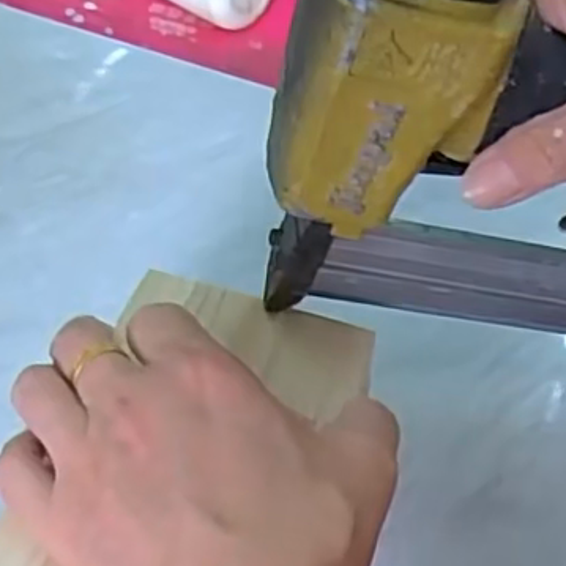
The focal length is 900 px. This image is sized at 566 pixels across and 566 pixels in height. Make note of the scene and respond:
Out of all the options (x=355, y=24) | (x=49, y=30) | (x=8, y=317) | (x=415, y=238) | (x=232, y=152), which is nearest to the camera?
(x=355, y=24)

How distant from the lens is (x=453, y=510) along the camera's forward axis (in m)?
0.38

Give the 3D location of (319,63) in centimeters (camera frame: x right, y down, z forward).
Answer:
(1.1, -6.4, 26.1)

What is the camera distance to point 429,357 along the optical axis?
43.6 cm

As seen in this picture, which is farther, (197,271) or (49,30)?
(49,30)

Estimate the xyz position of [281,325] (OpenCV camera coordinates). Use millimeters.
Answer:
(-1, 17, 368)

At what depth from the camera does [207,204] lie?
506mm

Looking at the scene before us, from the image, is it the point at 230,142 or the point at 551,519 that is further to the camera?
the point at 230,142

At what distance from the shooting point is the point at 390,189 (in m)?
0.30

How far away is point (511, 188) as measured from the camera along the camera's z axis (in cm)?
29.2

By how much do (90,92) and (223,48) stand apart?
0.12 metres

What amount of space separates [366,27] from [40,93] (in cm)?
37.2

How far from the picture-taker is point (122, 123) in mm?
546

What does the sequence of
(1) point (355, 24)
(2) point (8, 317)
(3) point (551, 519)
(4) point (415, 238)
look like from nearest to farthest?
1. (1) point (355, 24)
2. (4) point (415, 238)
3. (3) point (551, 519)
4. (2) point (8, 317)

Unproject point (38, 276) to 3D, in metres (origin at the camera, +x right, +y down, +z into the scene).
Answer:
(-0.125, -0.003, 0.462)

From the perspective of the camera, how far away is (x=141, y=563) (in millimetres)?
263

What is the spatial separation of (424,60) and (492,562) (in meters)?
0.21

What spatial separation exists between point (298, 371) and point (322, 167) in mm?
103

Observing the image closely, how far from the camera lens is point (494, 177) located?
0.29 metres

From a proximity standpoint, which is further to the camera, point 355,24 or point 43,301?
point 43,301

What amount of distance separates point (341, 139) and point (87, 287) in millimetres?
221

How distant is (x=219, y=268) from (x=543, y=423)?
178mm

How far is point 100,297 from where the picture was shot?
17.82 inches
